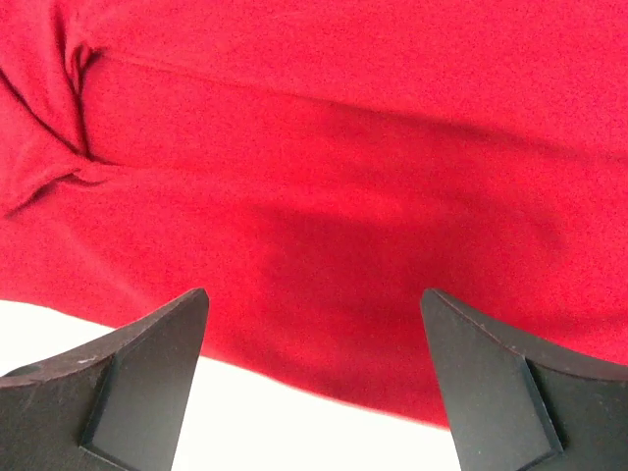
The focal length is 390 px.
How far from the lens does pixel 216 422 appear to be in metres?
0.249

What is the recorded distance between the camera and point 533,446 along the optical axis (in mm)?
74

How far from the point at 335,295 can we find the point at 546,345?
125mm

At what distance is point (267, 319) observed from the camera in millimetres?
222

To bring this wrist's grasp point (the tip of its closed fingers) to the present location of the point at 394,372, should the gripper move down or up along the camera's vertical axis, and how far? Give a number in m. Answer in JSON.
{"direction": "down", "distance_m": 0.046}

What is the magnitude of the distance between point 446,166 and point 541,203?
43 mm

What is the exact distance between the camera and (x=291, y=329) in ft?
0.714

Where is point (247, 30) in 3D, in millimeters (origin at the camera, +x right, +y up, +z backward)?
(-38, 113, -210)

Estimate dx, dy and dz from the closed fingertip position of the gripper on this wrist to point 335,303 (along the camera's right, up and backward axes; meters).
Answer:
(0.012, -0.011, -0.057)

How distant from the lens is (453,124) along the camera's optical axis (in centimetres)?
17.2

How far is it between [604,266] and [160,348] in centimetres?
17.2

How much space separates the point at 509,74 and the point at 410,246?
86mm

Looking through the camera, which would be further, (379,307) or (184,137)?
(184,137)

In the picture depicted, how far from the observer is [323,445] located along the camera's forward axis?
0.223 metres

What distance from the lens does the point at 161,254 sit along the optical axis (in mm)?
246

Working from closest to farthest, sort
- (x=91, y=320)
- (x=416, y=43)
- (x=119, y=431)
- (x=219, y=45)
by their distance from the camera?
1. (x=119, y=431)
2. (x=416, y=43)
3. (x=219, y=45)
4. (x=91, y=320)

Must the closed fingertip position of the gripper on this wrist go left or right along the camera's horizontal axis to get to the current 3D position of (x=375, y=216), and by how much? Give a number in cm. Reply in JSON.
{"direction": "right", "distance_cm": 3.1}

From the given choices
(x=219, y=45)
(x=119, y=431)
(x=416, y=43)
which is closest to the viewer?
(x=119, y=431)

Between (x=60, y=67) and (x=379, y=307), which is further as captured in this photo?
(x=60, y=67)

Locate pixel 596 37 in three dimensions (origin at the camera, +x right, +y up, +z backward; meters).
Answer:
(0.111, 0.079, -0.151)

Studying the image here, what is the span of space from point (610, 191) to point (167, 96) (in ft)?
0.771

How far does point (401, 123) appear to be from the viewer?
0.182m

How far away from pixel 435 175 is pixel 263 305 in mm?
117

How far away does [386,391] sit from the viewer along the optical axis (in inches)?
7.97

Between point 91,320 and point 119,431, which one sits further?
point 91,320

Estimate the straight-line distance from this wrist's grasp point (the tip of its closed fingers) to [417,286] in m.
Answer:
0.065

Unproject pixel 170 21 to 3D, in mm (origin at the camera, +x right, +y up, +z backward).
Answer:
(-86, 127, -224)
